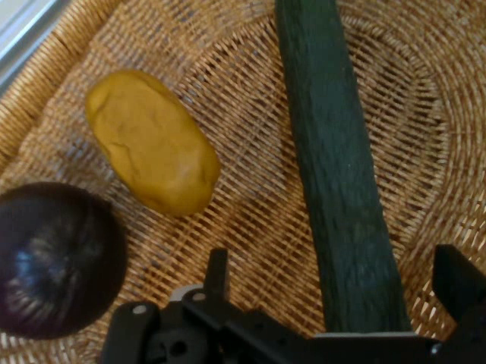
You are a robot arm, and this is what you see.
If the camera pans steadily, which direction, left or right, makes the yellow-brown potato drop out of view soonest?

right

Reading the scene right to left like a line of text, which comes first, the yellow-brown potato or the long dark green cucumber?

the long dark green cucumber

